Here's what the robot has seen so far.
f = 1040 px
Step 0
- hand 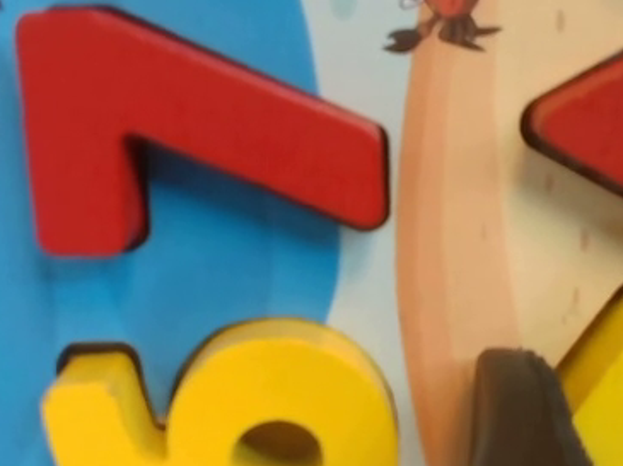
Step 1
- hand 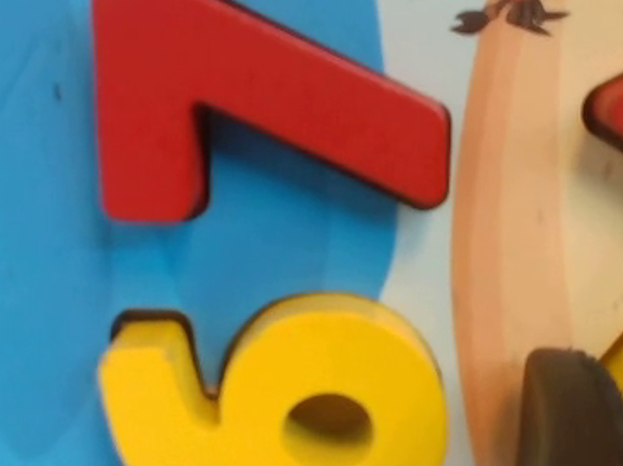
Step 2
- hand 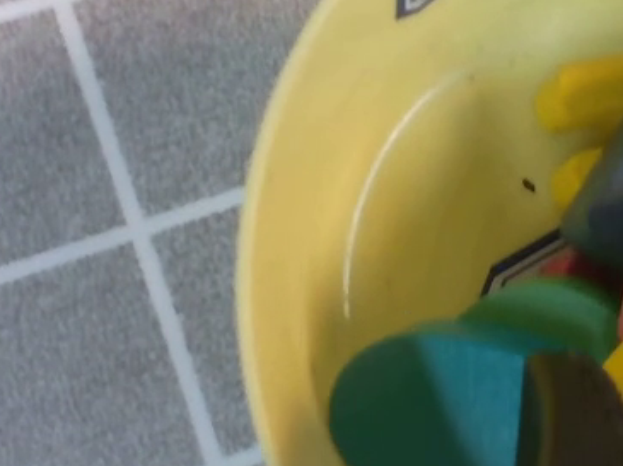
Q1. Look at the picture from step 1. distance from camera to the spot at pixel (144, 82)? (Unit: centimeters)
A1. About 11.3 centimeters.

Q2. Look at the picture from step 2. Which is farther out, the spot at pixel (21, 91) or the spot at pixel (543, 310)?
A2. the spot at pixel (21, 91)

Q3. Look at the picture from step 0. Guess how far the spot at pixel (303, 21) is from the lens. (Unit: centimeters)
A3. Roughly 11.0 centimeters from the viewpoint.

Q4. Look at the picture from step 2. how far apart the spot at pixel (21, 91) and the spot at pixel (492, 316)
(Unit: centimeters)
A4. roughly 9.7 centimeters

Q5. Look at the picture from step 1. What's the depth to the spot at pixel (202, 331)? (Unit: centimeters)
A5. Approximately 12.8 centimeters.

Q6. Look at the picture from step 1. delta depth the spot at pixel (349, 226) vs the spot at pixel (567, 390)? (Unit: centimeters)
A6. Around 2.1 centimeters, I think.

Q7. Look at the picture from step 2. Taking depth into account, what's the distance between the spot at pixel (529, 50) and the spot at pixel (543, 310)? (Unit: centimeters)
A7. ~5.2 centimeters

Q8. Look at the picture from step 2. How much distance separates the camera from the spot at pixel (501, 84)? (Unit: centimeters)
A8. Maybe 17.2 centimeters.

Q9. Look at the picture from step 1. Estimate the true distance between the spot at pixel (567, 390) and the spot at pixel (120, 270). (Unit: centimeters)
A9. Roughly 5.5 centimeters.

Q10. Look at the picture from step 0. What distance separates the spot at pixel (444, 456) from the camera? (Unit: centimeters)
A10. I'd say 12.1 centimeters.

